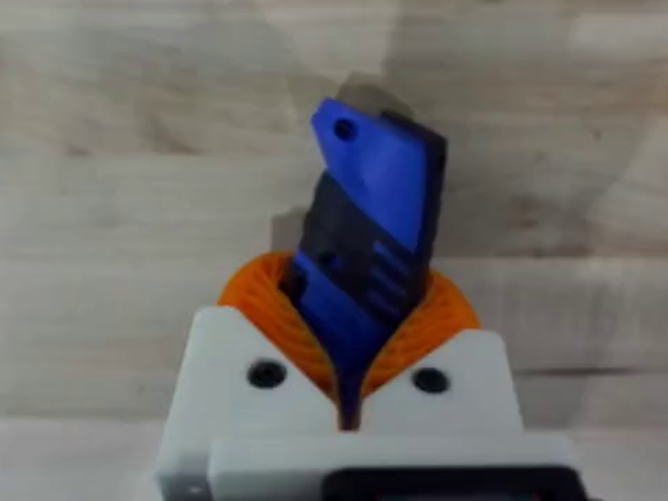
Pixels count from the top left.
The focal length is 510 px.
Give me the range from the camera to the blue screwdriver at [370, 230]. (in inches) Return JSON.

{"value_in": 6.7}

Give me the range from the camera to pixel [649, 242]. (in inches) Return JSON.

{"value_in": 8.2}

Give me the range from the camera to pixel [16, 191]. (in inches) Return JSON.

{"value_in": 8.4}

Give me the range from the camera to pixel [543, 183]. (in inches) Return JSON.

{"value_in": 7.9}

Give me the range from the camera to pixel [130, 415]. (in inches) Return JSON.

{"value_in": 10.1}

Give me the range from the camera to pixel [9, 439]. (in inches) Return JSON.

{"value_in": 10.5}

